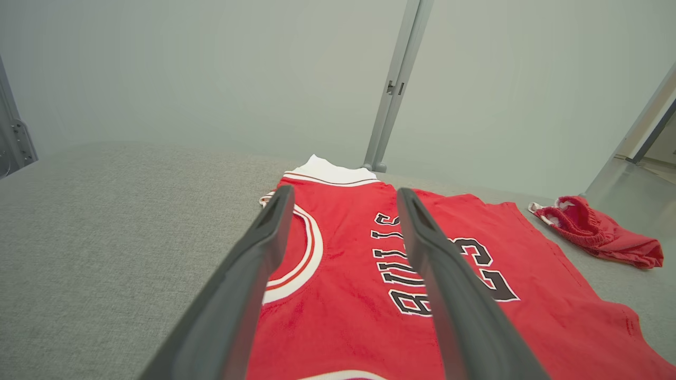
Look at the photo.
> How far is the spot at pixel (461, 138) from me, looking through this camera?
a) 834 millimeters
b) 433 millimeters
a)
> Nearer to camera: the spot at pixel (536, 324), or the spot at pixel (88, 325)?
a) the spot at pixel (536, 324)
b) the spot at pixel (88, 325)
b)
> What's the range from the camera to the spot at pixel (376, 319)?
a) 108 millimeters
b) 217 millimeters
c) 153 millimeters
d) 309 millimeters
b)
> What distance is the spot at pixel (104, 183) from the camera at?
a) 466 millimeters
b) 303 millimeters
b)
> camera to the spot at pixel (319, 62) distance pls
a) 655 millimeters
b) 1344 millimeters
a)
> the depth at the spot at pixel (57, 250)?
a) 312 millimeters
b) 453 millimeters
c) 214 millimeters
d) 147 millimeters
c)
